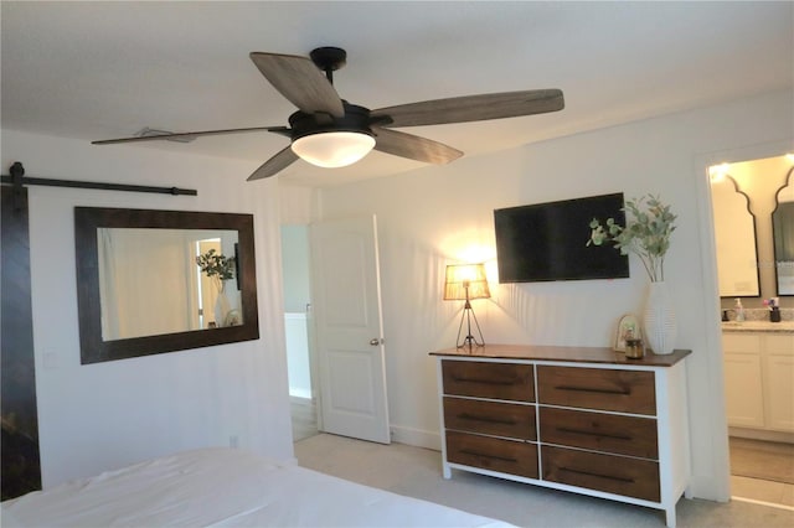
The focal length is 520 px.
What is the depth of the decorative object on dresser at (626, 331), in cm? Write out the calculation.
Edges: (625, 313), (625, 352)
True size ≈ 23.8 cm
Size in the image = 352 − 313 = 39 px
Distance = focal length × true size / size in the image = 520 × 23.8 / 39 = 317.3 cm
